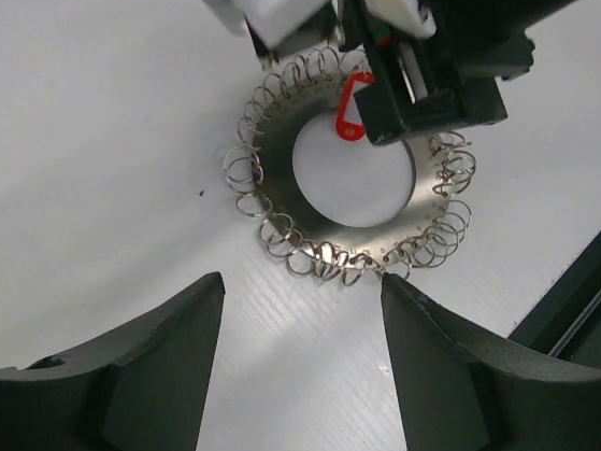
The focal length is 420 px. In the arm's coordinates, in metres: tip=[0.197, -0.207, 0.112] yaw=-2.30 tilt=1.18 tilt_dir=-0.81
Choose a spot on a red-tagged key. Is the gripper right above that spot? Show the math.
Red-tagged key: pixel (349, 124)
Spot straight below the gripper: (269, 311)
Offset right in the picture ≈ 0.050 m
Offset up in the picture ≈ 0.125 m
Picture right, in the arm's axes = (cos(yaw), sin(yaw)) = (cos(-2.30), sin(-2.30)) = (-0.666, -0.746)
Picture up, in the arm's axes = (-sin(yaw), cos(yaw)) = (0.746, -0.666)
Move = offset right · picture right + offset up · picture up = 0.050 · (-0.666, -0.746) + 0.125 · (0.746, -0.666) = (0.060, -0.121) m
Goal = tip + move = (0.197, -0.207) + (0.060, -0.121) = (0.257, -0.328) m
Length of the move = √(0.060² + (-0.121)²) = 0.135 m
Lined up (within 0.02 m)? 0.135 ≥ 0.02, so no
